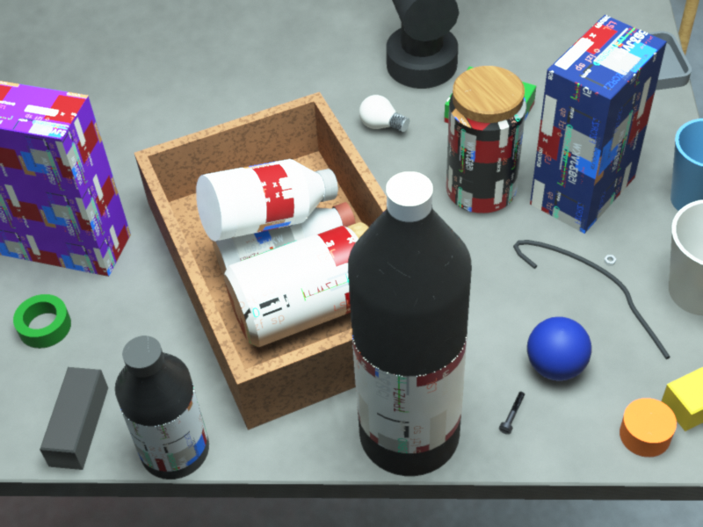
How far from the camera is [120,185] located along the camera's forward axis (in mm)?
1147

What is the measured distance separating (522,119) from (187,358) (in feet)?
1.26

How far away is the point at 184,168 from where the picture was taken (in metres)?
1.10

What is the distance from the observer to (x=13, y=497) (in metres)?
1.97

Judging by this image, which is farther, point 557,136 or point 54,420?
point 557,136

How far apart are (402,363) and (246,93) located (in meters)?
0.54

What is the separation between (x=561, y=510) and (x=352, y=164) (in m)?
1.07

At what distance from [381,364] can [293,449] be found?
18.3 cm

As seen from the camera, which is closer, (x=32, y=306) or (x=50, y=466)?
(x=50, y=466)

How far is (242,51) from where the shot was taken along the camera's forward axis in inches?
50.30

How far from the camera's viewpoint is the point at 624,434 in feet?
3.02

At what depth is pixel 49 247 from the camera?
1.06 metres

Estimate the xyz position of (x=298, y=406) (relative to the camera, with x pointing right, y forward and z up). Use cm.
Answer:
(-4.7, 95.9, -12.7)

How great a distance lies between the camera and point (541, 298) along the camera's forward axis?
3.381 ft

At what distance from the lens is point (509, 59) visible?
1.25m

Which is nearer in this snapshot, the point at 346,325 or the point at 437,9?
the point at 346,325

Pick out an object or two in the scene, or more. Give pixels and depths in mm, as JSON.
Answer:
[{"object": "block", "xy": [74, 418], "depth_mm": 929}]

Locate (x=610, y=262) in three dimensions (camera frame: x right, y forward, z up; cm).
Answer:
(25.1, 104.8, 0.1)
